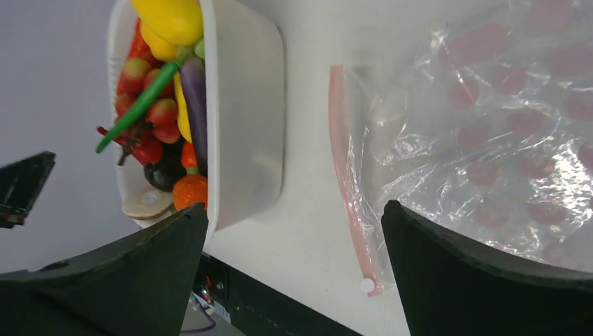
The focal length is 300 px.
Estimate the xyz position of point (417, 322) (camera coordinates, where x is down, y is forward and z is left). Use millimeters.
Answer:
(56, 105, -45)

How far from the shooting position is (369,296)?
1.255 ft

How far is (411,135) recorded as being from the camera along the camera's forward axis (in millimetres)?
330

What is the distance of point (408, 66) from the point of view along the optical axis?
325 millimetres

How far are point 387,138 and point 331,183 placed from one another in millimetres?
99

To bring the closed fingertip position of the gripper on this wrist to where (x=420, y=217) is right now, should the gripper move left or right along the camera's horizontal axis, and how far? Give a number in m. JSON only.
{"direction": "right", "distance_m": 0.051}

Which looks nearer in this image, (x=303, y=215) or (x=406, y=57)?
(x=406, y=57)

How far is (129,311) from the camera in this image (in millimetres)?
78

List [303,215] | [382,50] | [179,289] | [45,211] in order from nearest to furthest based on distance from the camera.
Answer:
1. [179,289]
2. [382,50]
3. [303,215]
4. [45,211]

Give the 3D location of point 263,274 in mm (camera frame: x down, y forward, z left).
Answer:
(187, 515, 51)

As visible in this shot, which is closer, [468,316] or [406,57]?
[468,316]

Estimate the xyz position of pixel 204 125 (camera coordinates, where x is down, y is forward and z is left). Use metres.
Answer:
(-0.056, 0.400, 0.119)

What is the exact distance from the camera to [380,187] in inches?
14.10

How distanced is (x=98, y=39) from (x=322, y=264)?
71.3cm

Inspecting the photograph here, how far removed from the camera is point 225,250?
58.1 centimetres

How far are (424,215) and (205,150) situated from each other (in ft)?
0.943

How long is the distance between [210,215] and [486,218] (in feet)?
0.953

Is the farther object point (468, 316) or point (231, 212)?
point (231, 212)

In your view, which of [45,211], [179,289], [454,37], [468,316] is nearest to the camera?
[468,316]

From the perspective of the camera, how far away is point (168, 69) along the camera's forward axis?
14.28 inches

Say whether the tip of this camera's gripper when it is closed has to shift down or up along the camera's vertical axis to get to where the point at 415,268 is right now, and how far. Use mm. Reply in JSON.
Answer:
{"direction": "down", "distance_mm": 19}

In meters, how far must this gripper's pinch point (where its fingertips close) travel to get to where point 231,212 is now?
0.229

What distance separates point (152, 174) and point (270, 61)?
0.823 feet

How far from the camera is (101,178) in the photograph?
0.751 metres

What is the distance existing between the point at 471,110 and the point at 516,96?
0.037 meters

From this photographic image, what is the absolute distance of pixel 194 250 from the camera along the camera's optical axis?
0.127 m

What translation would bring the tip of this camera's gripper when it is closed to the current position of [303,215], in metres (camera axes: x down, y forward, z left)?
(0.053, 0.291, -0.016)
